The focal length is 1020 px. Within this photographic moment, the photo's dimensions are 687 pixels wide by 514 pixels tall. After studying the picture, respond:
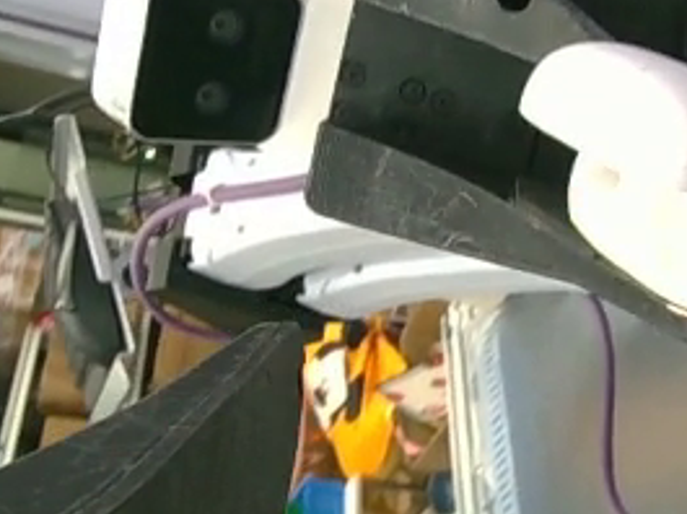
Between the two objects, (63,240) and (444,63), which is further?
(63,240)

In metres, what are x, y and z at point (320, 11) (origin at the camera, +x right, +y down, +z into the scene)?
(-0.005, -0.061, 0.257)

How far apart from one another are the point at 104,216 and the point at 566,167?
558 mm

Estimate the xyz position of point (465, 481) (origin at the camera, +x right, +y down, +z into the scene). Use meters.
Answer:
(0.117, 0.212, 0.962)

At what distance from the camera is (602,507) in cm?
71.5

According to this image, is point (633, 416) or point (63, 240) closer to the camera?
point (633, 416)

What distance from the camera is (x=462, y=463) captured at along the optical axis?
977 millimetres

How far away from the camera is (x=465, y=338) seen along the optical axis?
1.030 m

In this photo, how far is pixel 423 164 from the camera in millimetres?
225

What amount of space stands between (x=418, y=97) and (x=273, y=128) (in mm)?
45

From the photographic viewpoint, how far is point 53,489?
0.288 feet

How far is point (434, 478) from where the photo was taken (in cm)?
269.9

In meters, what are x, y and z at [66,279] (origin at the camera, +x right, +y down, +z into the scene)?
(-0.187, 0.015, 0.745)

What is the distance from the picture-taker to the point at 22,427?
3.570 meters

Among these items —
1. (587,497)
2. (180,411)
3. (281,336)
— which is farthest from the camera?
(587,497)

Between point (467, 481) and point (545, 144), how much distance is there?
768mm

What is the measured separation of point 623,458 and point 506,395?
220mm

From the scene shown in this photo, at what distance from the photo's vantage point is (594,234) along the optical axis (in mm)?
172

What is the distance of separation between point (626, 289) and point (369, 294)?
0.367 meters

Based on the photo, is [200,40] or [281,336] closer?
[281,336]

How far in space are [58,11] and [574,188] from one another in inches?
25.81

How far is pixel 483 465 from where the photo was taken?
927 millimetres

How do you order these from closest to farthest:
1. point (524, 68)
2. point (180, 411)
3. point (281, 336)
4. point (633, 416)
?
point (180, 411) < point (281, 336) < point (524, 68) < point (633, 416)
